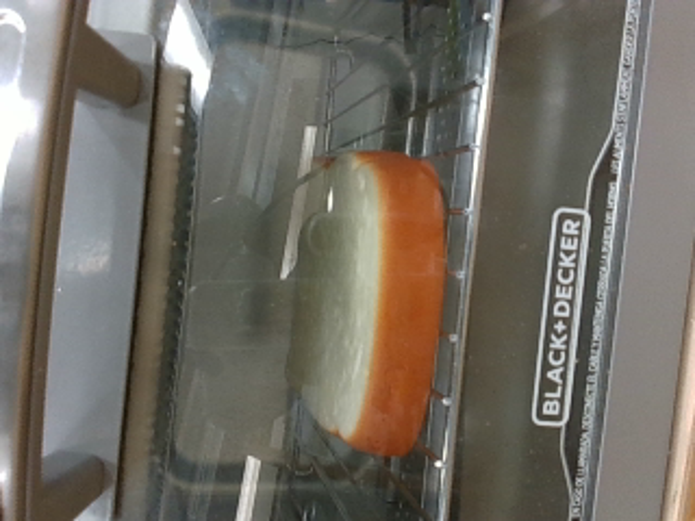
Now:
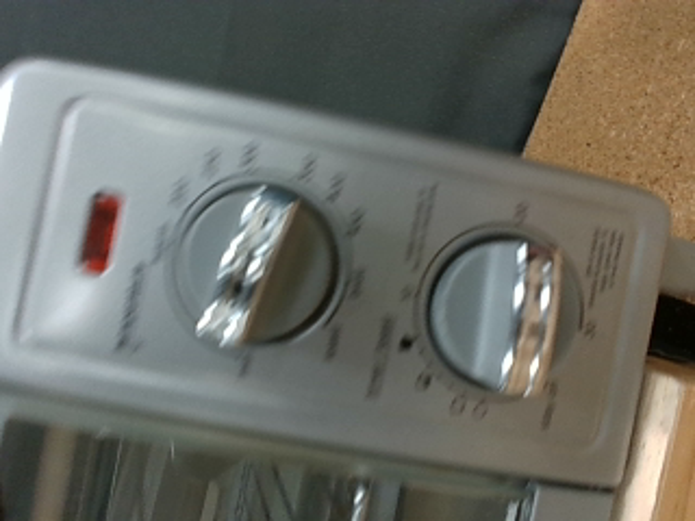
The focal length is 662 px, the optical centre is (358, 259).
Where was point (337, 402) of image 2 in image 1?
out of view
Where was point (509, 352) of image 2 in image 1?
out of view
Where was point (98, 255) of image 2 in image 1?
out of view
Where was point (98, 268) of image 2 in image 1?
out of view
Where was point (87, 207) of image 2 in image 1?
out of view
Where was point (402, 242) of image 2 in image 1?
out of view
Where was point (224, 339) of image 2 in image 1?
out of view
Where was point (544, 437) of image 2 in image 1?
out of view
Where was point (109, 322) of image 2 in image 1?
out of view
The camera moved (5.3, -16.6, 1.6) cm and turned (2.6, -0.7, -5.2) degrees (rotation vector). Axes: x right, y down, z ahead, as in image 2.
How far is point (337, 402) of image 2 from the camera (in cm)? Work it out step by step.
In image 1: out of view, so can't triangulate
Depth ~ 16.0 cm
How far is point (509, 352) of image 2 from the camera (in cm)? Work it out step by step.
In image 1: out of view, so can't triangulate
Depth ~ 14.9 cm
